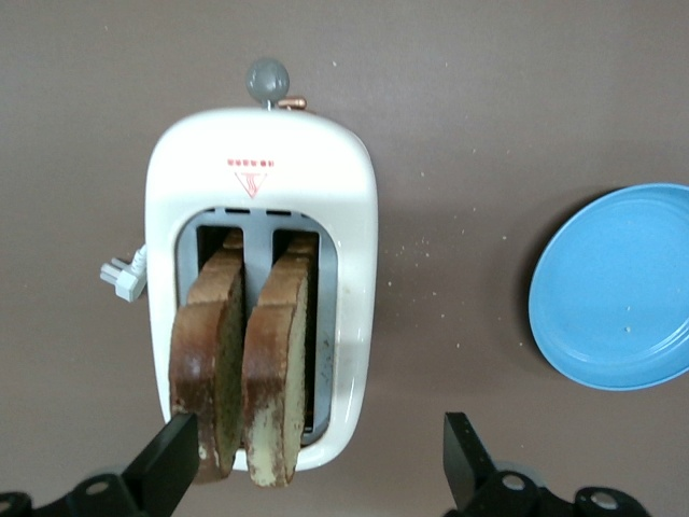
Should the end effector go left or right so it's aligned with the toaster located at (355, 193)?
Right.
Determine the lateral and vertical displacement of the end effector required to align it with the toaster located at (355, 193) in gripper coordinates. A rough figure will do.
Right 0.01 meters and up 0.09 meters.
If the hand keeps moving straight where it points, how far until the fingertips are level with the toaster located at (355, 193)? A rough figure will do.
Roughly 0.06 meters.
